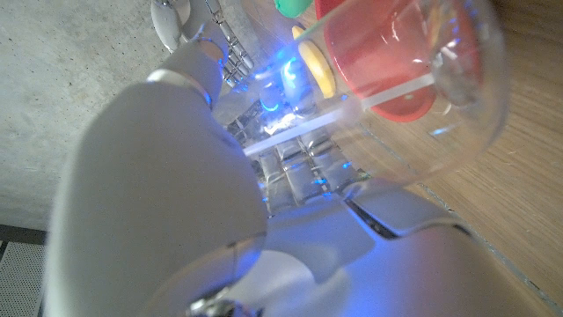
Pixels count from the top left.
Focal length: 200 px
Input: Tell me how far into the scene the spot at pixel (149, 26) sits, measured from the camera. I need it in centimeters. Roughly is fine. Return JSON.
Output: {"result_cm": 78}
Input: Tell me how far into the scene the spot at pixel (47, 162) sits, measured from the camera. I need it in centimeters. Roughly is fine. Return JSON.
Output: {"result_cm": 88}
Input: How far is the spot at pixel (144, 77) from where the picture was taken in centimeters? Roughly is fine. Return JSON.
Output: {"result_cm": 85}
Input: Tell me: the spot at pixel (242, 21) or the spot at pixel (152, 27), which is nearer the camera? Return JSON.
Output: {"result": "spot at pixel (152, 27)"}
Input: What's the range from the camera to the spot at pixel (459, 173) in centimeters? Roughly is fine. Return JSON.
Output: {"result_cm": 26}
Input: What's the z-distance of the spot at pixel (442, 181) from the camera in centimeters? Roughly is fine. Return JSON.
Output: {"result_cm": 30}
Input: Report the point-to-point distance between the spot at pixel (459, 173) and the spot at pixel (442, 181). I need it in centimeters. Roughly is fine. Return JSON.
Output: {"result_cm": 4}
